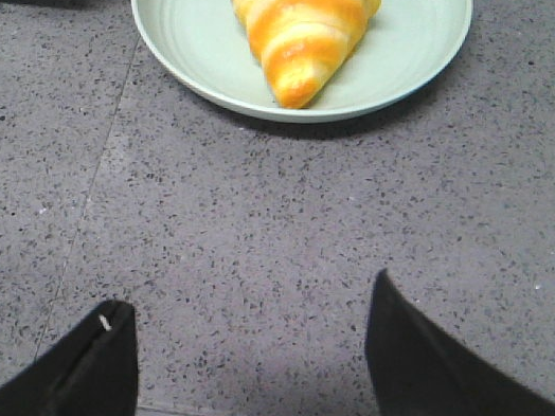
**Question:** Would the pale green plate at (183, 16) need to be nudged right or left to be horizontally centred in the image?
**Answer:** Right

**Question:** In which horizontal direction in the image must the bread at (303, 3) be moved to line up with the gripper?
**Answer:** Left

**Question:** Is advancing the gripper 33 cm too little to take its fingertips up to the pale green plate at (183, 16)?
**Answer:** No

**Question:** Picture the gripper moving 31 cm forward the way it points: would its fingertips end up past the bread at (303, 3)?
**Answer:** Yes

